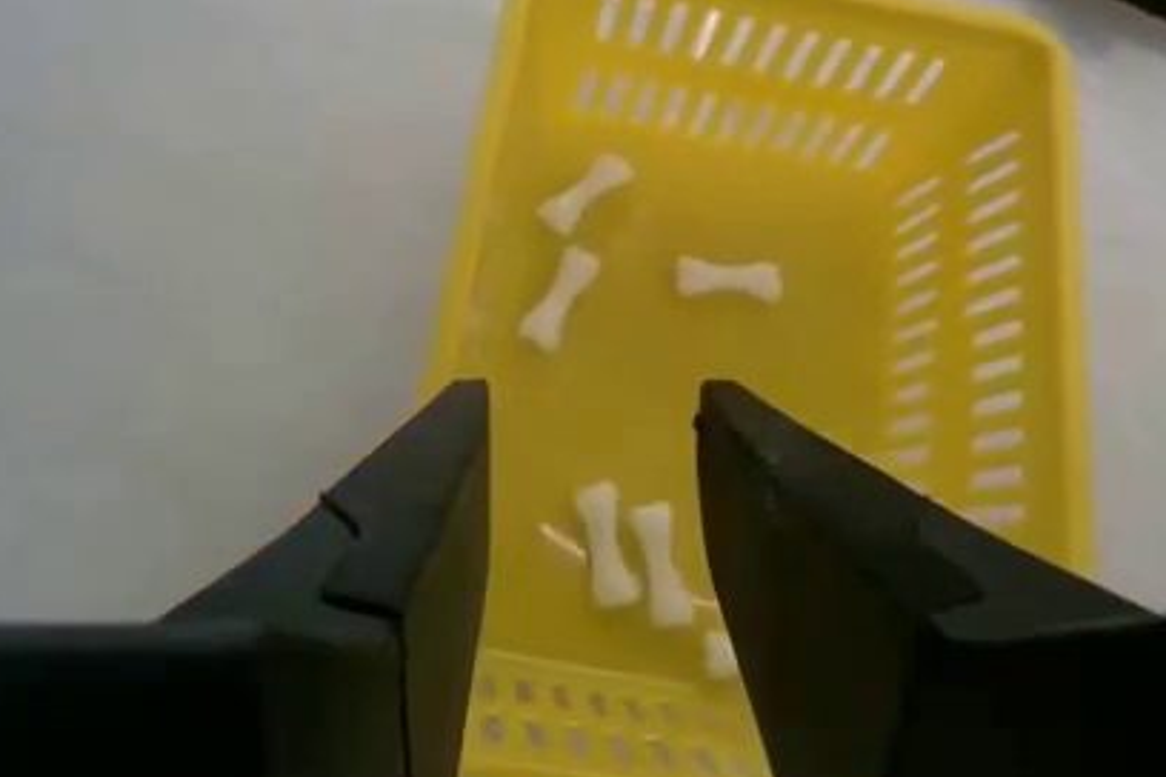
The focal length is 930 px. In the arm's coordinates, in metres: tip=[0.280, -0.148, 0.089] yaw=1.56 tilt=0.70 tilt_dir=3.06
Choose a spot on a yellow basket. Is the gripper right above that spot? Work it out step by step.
Yellow basket: at (1024, 284)
Where the gripper would land: (551, 509)
Error right in the image ≈ 0.089 m
Error up in the image ≈ 0.039 m
Image right, in the arm's axes = (cos(yaw), sin(yaw)) = (cos(1.56), sin(1.56)) = (0.011, 1.000)
Image up, in the arm's axes = (-sin(yaw), cos(yaw)) = (-1.000, 0.011)
Move = error right × image right + error up × image up = 0.089 × (0.011, 1.000) + 0.039 × (-1.000, 0.011) = (-0.038, 0.089) m
Goal = tip + move = (0.280, -0.148) + (-0.038, 0.089) = (0.242, -0.059) m
Distance to move = √((-0.038)² + 0.089²) = 0.097 m
Lined up (within 0.02 m)? 0.097 ≥ 0.02, so no
